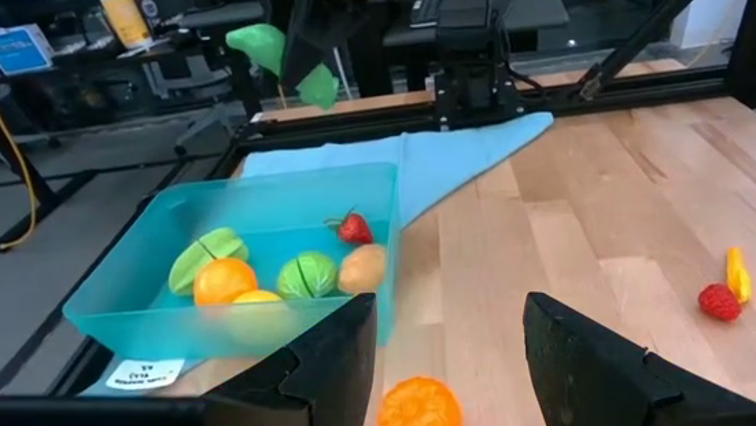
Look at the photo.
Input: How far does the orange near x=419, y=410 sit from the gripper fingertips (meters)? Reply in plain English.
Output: The distance separating the orange near x=419, y=410 from the fingertips is 0.171 metres.
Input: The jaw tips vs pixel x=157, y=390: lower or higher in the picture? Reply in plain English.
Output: The jaw tips are higher in the picture.
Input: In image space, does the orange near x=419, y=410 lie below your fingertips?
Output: Yes.
